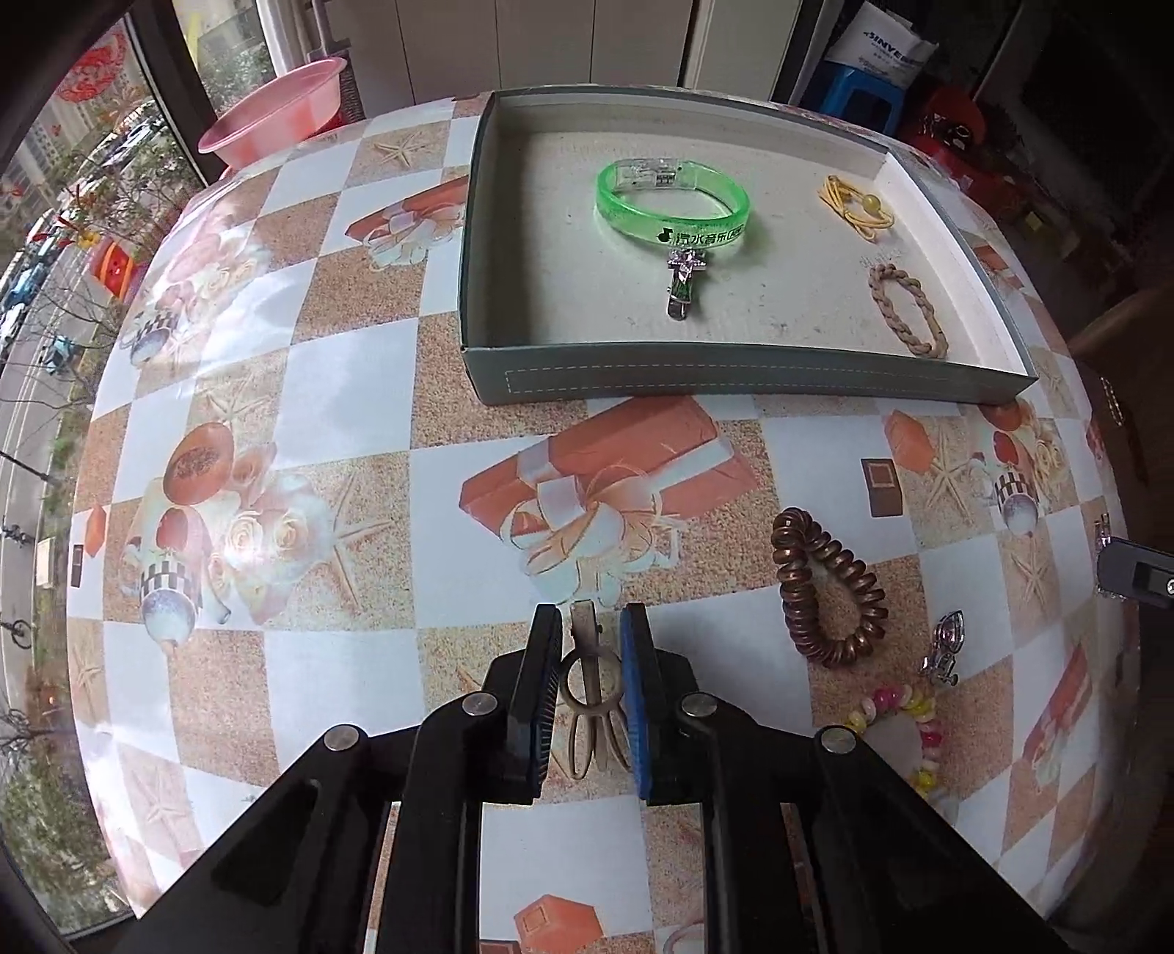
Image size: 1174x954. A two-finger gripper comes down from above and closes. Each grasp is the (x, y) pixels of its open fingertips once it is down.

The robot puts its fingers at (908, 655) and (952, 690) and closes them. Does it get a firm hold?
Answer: Yes

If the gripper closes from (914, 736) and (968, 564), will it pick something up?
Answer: Yes

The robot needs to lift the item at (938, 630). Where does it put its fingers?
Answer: [[912, 732], [966, 566]]

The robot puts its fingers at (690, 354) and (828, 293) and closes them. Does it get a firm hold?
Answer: No

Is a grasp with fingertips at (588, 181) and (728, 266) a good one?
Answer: Yes

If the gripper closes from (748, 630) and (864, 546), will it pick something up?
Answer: Yes

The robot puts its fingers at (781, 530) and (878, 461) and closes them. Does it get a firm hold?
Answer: No

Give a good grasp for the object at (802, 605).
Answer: [[754, 645], [864, 546]]

